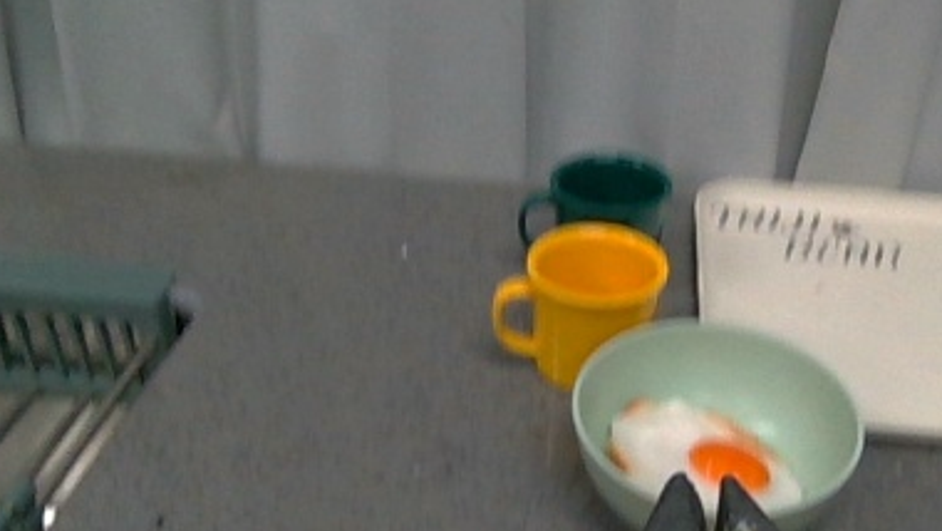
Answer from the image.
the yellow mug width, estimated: 9.0 cm.
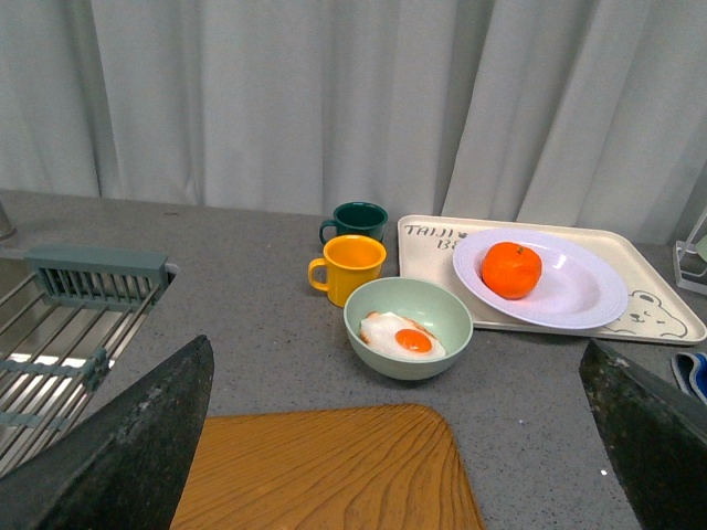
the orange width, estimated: 7.2 cm.
